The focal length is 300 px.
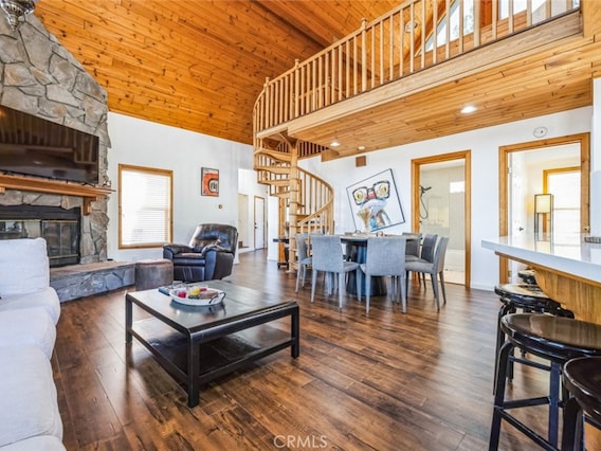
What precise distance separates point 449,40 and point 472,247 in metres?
2.88

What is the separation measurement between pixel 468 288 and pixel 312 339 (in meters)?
3.03

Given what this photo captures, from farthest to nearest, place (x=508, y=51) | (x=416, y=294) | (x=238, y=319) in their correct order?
(x=416, y=294)
(x=508, y=51)
(x=238, y=319)

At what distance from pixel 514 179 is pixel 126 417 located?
562 cm

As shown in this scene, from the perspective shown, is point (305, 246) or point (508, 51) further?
point (305, 246)

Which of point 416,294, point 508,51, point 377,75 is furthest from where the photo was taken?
point 377,75

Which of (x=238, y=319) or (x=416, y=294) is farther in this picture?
(x=416, y=294)

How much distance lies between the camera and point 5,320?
1.54 m

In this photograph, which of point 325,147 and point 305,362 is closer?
point 305,362

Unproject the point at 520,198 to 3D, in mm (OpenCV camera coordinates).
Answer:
(3941, -486, 5453)

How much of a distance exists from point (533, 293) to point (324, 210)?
4.25m

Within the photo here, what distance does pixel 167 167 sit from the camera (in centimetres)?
584

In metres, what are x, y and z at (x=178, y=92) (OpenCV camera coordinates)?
(-2.21, -2.40, 5.36)

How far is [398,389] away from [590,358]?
1124 mm

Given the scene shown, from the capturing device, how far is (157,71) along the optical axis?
4.92m

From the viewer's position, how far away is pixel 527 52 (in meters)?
2.53

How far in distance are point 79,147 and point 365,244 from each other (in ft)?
14.0

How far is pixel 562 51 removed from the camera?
8.19 ft

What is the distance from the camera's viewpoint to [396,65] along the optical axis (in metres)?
6.55

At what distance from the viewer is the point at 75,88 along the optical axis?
436 cm

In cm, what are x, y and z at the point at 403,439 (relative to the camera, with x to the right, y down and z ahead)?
(46, 97, 136)

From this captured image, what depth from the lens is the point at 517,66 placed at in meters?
2.72

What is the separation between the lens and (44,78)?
4.00 metres
